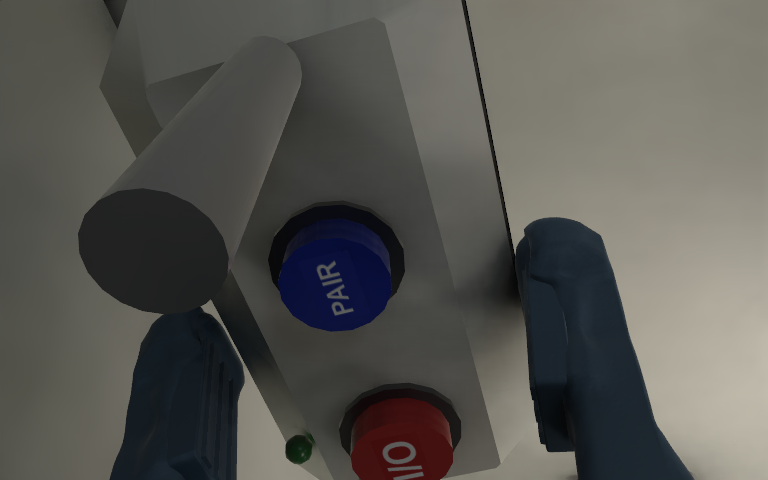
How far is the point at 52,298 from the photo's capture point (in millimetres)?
161

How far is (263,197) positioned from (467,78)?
0.125ft

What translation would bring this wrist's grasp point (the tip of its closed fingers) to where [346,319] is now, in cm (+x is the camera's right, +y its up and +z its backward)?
(-0.4, 0.1, 2.7)

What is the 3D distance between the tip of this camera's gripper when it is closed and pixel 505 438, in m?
0.040

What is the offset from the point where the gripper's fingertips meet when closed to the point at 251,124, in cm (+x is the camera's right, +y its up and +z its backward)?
(-1.0, 2.5, 6.8)

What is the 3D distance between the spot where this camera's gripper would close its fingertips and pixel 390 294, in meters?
0.030

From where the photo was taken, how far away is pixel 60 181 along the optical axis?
17.6cm

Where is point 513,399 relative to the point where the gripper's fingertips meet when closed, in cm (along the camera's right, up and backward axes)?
(3.0, -2.0, -0.2)

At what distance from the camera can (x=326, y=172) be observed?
0.091 meters

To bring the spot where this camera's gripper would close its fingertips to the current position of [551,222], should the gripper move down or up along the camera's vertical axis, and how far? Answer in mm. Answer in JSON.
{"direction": "up", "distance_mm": 17}

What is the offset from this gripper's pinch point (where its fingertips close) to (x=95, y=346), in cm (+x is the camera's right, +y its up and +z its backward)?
(-8.3, -1.8, -5.1)

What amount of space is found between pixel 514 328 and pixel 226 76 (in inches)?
3.16

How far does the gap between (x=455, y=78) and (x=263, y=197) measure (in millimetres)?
36

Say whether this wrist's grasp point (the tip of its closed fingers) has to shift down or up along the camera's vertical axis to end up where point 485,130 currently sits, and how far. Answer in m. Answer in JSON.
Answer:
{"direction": "up", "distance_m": 0.033}

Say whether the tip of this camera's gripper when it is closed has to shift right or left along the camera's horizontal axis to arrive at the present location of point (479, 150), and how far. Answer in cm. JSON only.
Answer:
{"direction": "right", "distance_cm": 1.9}

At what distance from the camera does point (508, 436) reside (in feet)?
0.413

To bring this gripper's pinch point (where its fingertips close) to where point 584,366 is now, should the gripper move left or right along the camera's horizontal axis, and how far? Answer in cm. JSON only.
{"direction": "right", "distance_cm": 3.1}

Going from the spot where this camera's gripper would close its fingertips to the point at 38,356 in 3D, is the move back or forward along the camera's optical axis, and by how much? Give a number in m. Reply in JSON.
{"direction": "forward", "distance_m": 0.028}

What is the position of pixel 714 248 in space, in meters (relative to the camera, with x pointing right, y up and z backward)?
(0.167, -0.004, -0.294)

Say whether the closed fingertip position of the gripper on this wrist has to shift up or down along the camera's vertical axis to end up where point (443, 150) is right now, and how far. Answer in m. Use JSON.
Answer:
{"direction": "up", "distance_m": 0.028}
